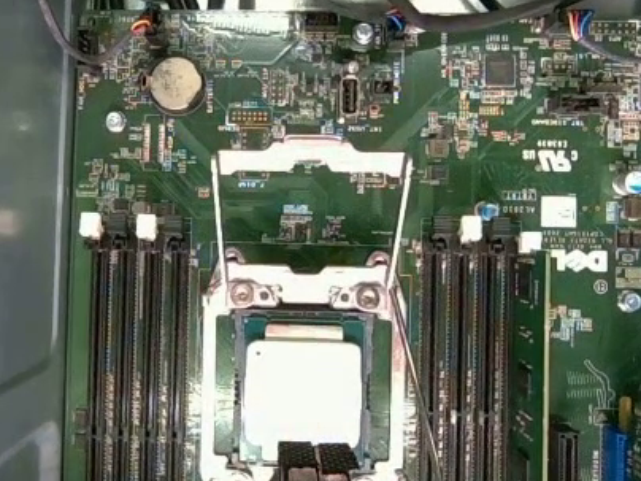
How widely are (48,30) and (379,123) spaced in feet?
0.412

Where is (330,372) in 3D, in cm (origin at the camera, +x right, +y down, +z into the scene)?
(0.3, 4.7, 23.2)

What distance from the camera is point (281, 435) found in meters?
0.229

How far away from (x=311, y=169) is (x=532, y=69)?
9.1 cm

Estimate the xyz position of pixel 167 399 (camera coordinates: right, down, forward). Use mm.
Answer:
(-57, 59, 235)

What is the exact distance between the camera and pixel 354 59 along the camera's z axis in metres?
0.238

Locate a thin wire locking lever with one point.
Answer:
(413, 369)

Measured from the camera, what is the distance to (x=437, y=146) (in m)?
0.239

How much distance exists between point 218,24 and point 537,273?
14.6 centimetres

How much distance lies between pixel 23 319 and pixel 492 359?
16.6cm

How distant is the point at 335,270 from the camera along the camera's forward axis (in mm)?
226

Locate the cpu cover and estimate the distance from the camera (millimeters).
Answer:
[310,156], 235 millimeters

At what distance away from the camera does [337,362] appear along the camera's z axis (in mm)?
232

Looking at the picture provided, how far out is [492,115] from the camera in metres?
0.241

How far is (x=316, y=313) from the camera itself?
0.772 ft

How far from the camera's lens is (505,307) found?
23.8cm
